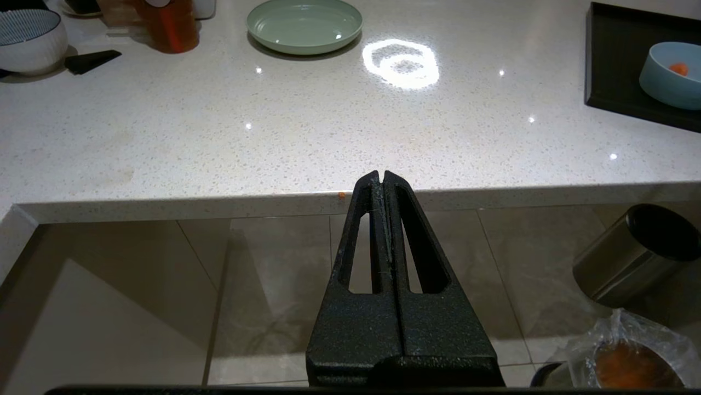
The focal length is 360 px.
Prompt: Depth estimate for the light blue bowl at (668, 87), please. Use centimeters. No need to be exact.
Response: approx. 49 centimetres

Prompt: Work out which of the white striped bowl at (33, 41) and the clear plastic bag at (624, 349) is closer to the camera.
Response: the white striped bowl

